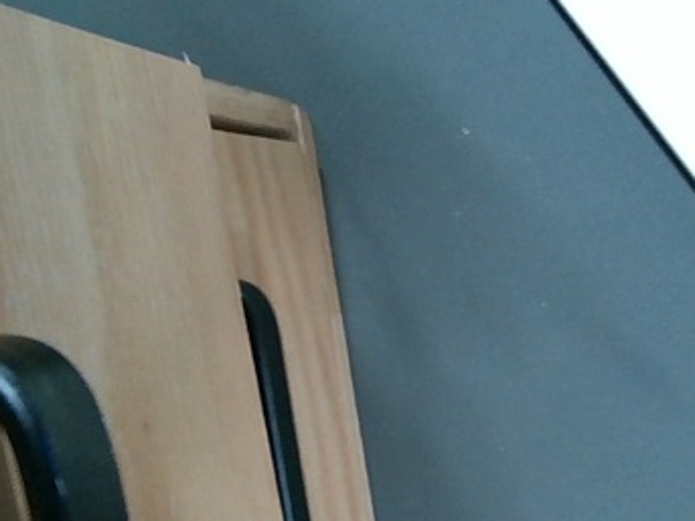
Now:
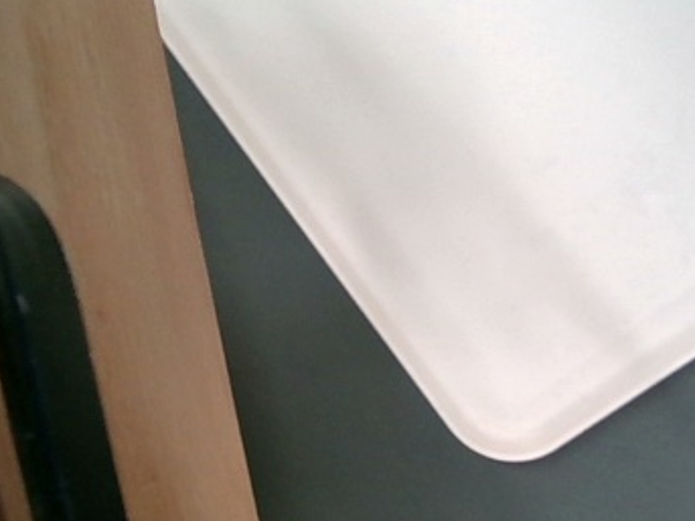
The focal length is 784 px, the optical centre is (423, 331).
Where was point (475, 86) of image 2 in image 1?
out of view
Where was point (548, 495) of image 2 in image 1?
out of view
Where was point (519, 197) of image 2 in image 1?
out of view
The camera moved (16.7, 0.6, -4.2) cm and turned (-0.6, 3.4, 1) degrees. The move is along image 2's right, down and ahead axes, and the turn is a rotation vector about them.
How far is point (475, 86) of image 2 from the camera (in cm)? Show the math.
In image 1: out of view, so can't triangulate
Estimated depth ≈ 34.9 cm
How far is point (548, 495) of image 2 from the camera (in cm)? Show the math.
In image 1: out of view, so can't triangulate
Estimated depth ≈ 37.5 cm
